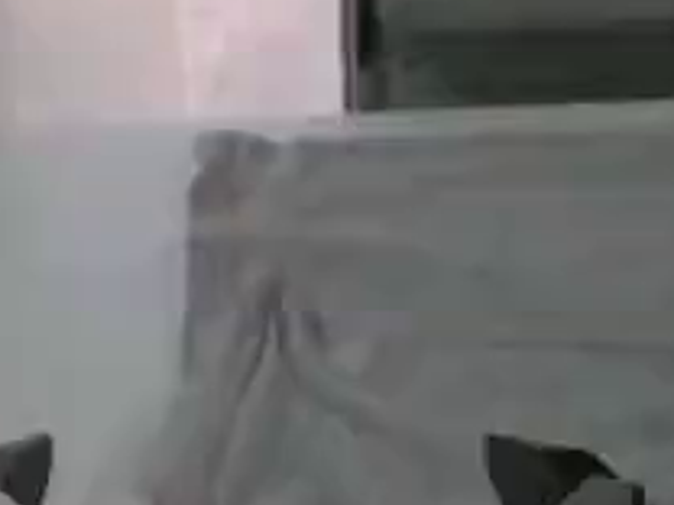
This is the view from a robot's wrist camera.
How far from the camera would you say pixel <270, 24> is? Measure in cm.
168.8 centimetres.
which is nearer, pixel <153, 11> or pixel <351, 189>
Pixel <351, 189>.
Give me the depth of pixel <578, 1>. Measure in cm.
101.4 centimetres.
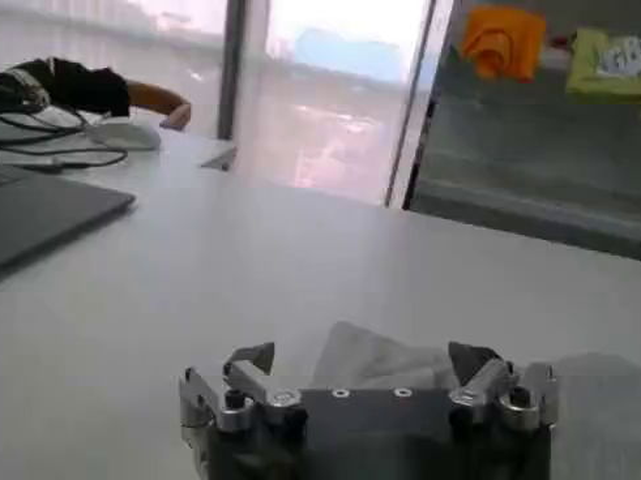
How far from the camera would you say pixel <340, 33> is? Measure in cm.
162.7 centimetres.
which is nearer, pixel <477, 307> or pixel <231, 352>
Pixel <231, 352>.
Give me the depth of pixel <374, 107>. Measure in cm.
169.4 centimetres.
